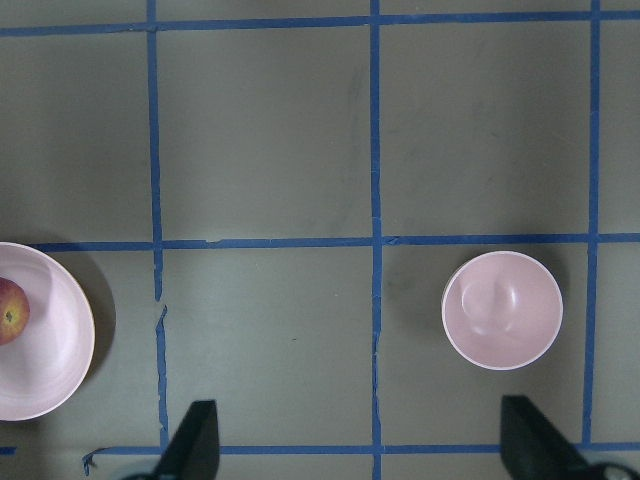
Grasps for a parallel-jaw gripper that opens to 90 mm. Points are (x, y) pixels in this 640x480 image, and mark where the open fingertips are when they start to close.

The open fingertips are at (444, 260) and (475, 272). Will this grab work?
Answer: Yes

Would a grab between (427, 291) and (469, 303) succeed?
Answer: Yes

